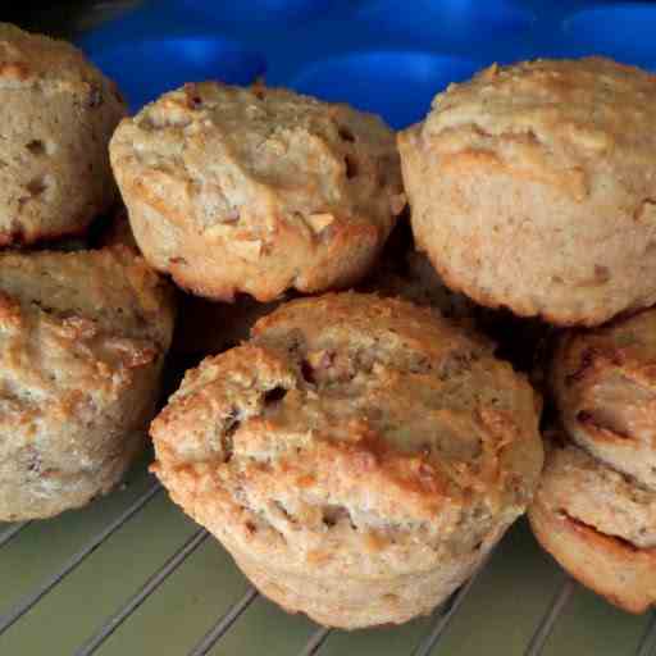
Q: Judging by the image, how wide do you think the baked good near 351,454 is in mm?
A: 73mm
